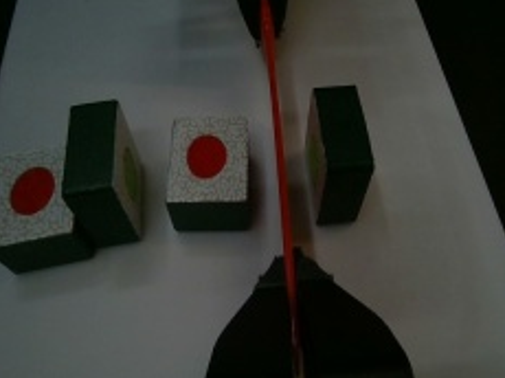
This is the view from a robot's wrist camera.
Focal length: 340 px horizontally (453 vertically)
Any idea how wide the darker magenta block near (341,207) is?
not in frame
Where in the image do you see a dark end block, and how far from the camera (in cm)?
(339,152), 13.8cm
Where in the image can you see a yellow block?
not in view
